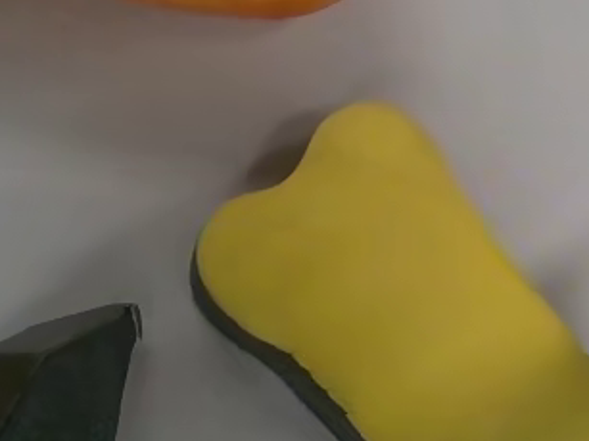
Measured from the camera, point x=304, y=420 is 108mm away.
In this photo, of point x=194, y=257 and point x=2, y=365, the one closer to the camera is point x=2, y=365.
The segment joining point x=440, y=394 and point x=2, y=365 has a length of 53mm.
